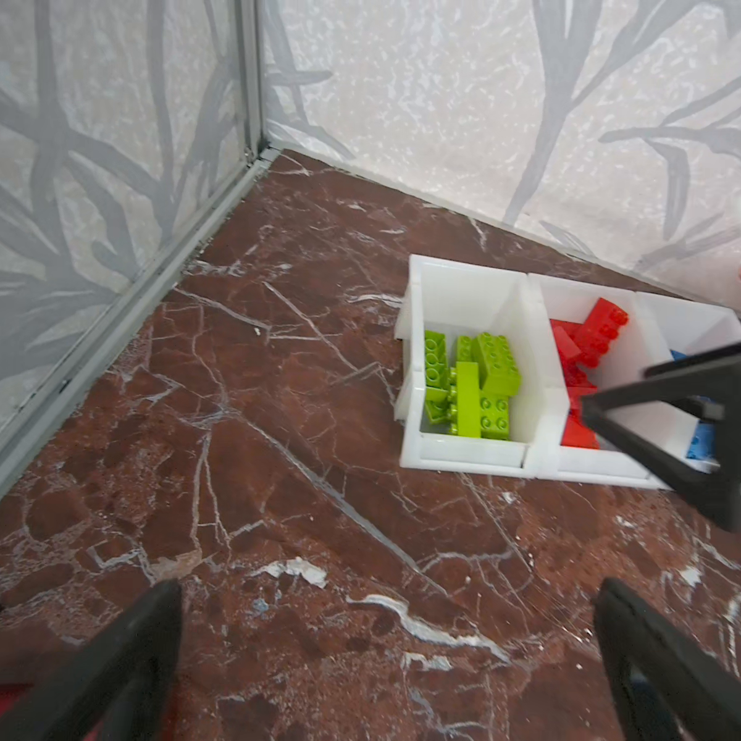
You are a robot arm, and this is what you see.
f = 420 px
Lateral shift needed to align the end effector with the containers seen at (467, 457)? (in cm)

right 7.0

What's the forward offset of the containers seen at (467, 457) from the fingertips along the tool axis? (in cm)

21.5

